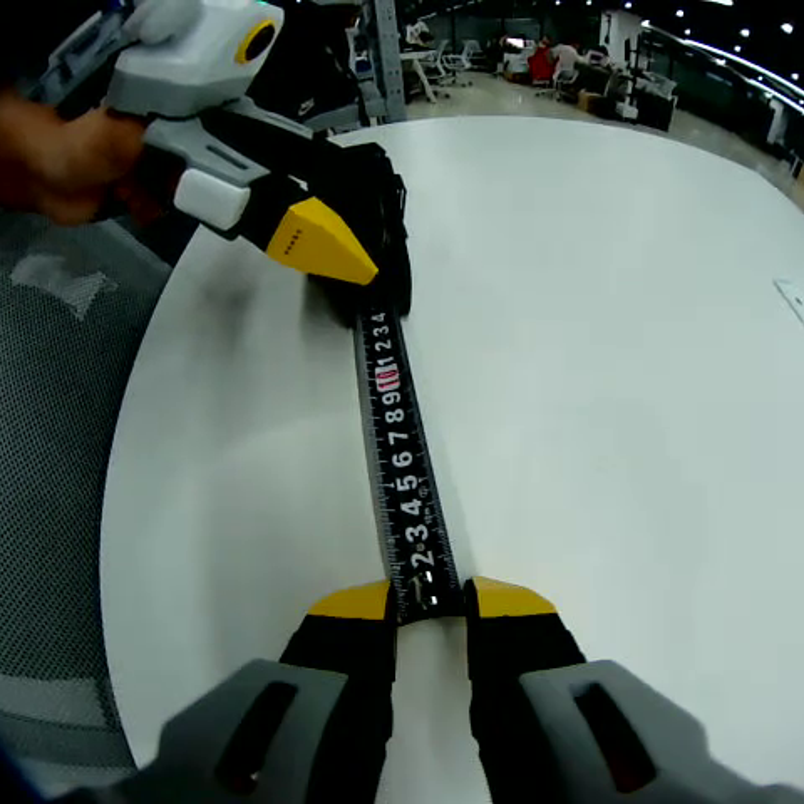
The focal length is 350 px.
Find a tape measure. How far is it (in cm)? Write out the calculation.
Pixel: (412, 528)
Edges: (371, 472), (430, 458)
Apparent size = sqrt((430 - 371)**2 + (472 - 458)**2) = 61 px
Actual size ~ 2.3 cm
Depth = focal length * actual size / apparent size = 350 * 2.3 / 61 = 13.2 cm
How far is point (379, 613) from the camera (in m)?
0.08
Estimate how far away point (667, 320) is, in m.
0.19
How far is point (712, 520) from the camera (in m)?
0.13
